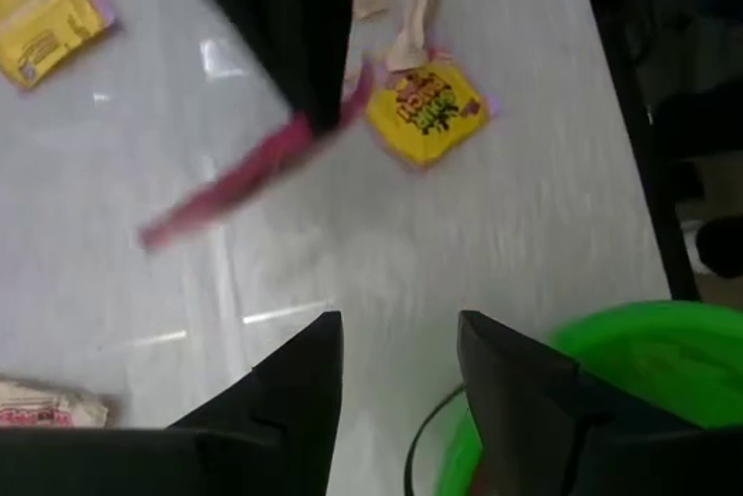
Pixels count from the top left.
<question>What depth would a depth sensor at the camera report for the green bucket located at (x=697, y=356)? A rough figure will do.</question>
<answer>Its depth is about 184 mm.</answer>
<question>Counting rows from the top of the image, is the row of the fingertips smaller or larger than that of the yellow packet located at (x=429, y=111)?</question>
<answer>The row number is larger for the fingertips.</answer>
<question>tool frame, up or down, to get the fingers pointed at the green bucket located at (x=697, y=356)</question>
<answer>Move the gripper down.</answer>
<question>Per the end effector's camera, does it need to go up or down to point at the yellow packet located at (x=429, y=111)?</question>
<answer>Shift up.</answer>
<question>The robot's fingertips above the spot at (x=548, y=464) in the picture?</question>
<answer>Yes.</answer>
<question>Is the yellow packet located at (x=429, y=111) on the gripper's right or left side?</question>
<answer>Confirmed: right.</answer>
